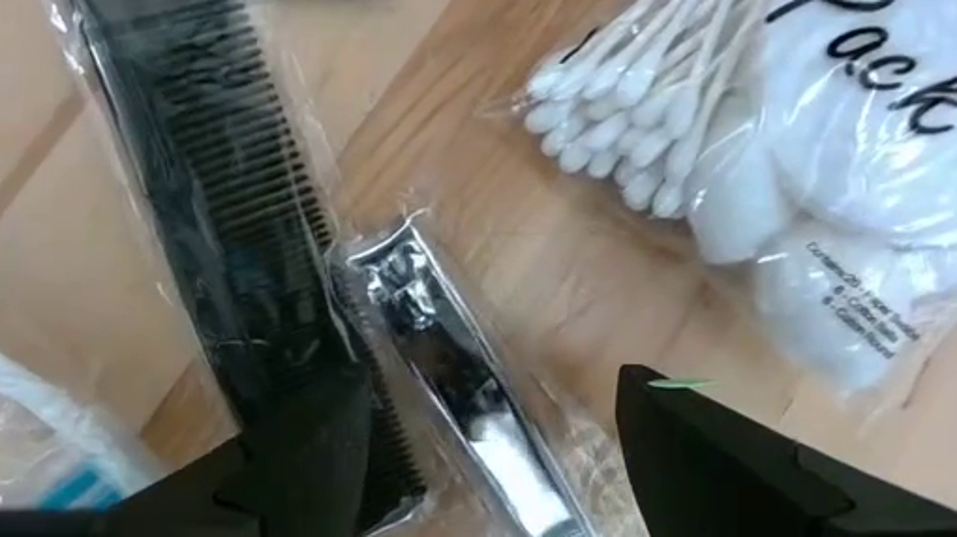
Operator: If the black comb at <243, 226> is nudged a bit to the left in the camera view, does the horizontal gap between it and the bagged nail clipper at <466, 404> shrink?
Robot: No
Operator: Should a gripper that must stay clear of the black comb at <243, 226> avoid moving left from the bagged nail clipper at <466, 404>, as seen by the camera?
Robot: Yes
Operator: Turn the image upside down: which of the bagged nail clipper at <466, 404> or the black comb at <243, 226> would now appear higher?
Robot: The bagged nail clipper
